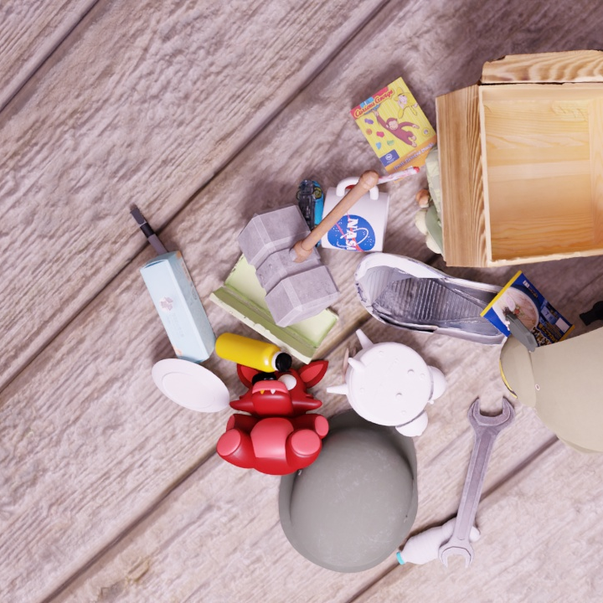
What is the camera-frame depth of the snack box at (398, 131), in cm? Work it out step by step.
Opposite edges: (375, 93), (420, 167)
Physical span across the view ~ 13.0 cm
Span in the image = sqrt((420 - 375)**2 + (167 - 93)**2) = 87 px
Focal length ~ 770 px
Distance = focal length * physical span / span in the image = 770 * 13.0 / 87 = 115.1 cm
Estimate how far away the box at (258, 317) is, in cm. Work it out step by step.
Opposite edges: (227, 277), (323, 341)
Physical span across the view ~ 18.1 cm
Span in the image = sqrt((323 - 227)**2 + (341 - 277)**2) = 115 px
Distance = focal length * physical span / span in the image = 770 * 18.1 / 115 = 121.2 cm
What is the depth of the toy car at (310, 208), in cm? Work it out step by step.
Opposite edges: (302, 180), (320, 221)
Physical span across the view ~ 6.9 cm
Span in the image = sqrt((320 - 302)**2 + (221 - 180)**2) = 45 px
Distance = focal length * physical span / span in the image = 770 * 6.9 / 45 = 118.1 cm
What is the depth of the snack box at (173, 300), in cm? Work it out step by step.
Opposite edges: (157, 255), (203, 361)
Physical span across the view ~ 18.3 cm
Span in the image = sqrt((203 - 157)**2 + (361 - 255)**2) = 116 px
Distance = focal length * physical span / span in the image = 770 * 18.3 / 116 = 121.5 cm
